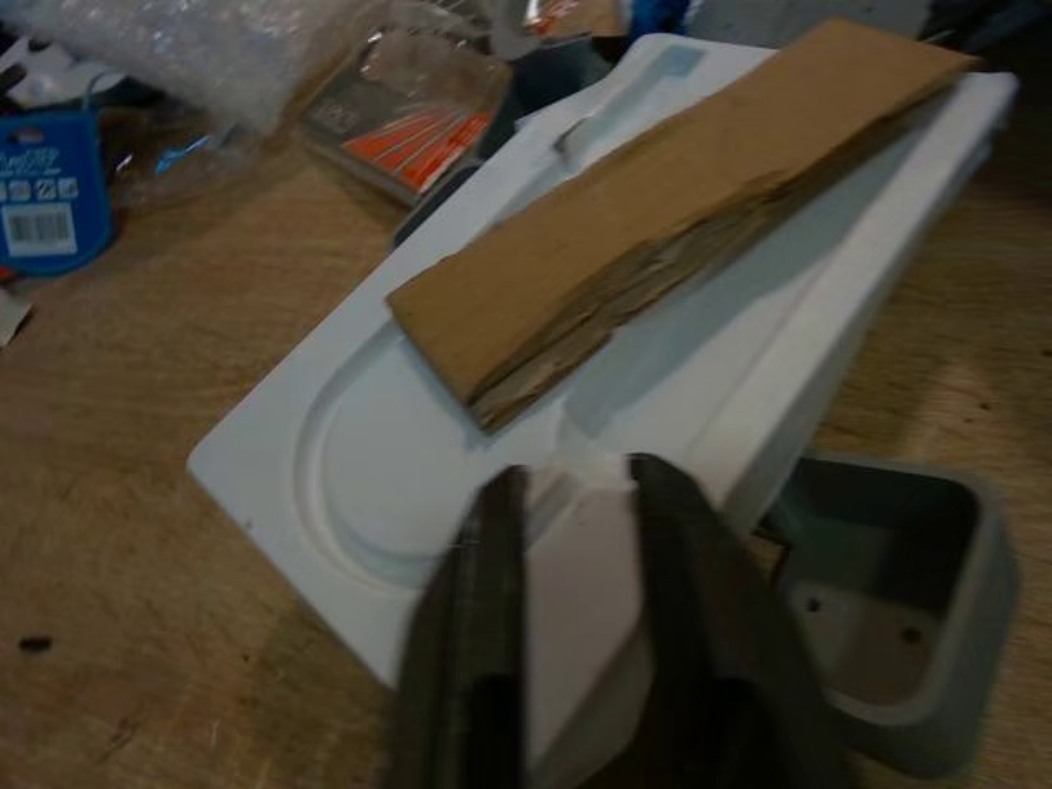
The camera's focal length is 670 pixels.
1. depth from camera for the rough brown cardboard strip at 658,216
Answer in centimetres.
15.1 centimetres
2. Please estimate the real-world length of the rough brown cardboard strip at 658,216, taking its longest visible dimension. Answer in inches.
5.4 inches
